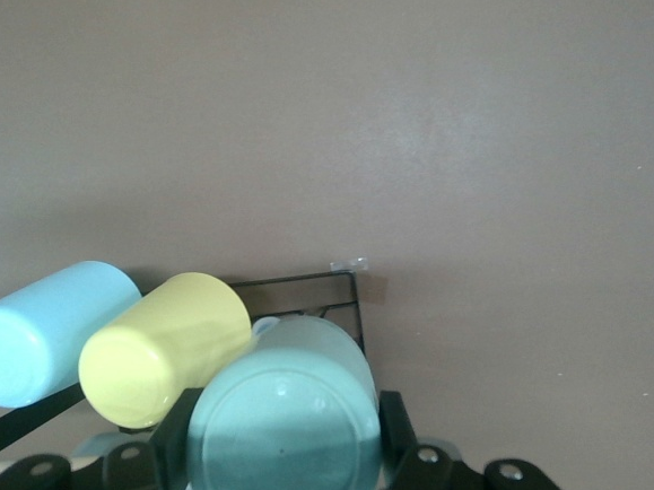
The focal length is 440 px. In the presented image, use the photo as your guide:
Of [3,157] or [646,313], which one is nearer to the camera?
[646,313]

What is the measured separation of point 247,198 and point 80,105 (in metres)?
0.169

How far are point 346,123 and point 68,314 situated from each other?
24.3 centimetres

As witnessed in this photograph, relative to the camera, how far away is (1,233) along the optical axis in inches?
15.61

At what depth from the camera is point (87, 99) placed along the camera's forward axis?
0.378m

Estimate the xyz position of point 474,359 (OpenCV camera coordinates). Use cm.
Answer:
(12.5, 9.7, 36.7)

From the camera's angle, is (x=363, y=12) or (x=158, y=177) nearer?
(x=363, y=12)

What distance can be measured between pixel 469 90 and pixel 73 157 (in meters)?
0.342

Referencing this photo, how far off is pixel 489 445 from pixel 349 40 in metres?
0.360

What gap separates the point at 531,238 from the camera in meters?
0.354

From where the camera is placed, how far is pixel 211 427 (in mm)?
121

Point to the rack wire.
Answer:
[338,282]

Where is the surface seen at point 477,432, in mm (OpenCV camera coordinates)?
(129, 162, 372)

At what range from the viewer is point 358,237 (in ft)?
1.204

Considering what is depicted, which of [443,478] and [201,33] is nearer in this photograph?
[443,478]

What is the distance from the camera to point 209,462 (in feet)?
0.393

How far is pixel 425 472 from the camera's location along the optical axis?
0.344ft

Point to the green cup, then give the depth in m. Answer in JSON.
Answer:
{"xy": [285, 431], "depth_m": 0.120}

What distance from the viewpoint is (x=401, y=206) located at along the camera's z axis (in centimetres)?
36.2
